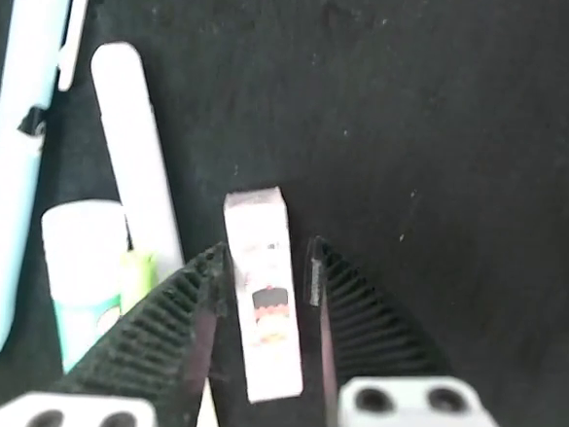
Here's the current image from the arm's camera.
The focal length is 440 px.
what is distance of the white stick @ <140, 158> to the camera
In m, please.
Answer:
I'd estimate 0.12 m.
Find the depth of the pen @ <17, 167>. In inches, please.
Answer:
Maybe 5 in.
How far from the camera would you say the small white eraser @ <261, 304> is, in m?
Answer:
The camera is 0.12 m from the small white eraser @ <261, 304>.
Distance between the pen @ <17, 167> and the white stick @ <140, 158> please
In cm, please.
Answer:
approx 3 cm
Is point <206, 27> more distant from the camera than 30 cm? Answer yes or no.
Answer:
No
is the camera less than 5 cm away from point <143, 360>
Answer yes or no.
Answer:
No
